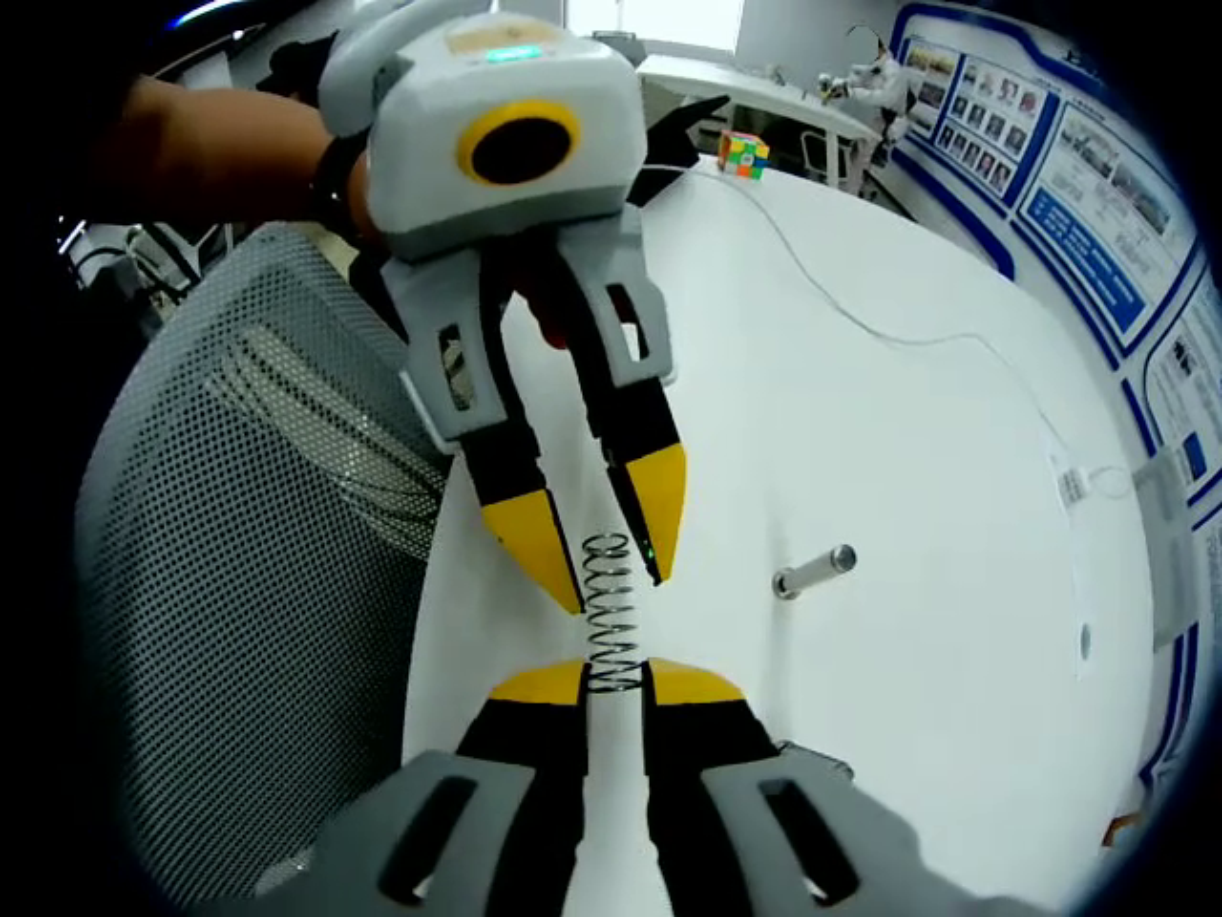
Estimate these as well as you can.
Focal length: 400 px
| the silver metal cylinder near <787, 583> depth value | 18.0 cm. |
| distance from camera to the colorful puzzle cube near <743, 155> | 40.4 cm. |
